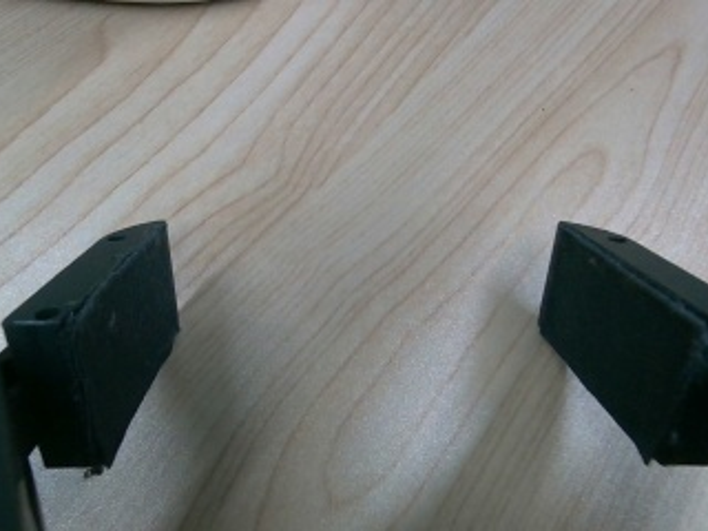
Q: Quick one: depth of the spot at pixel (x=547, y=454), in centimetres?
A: 9.5 centimetres.
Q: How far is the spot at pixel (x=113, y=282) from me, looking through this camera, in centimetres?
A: 7.2 centimetres.
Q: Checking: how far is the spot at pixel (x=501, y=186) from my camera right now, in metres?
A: 0.120 metres.
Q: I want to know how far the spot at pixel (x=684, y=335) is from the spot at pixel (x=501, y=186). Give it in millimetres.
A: 64 millimetres.
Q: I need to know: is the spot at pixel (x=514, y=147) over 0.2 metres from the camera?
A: No.
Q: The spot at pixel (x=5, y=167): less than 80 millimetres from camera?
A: No.
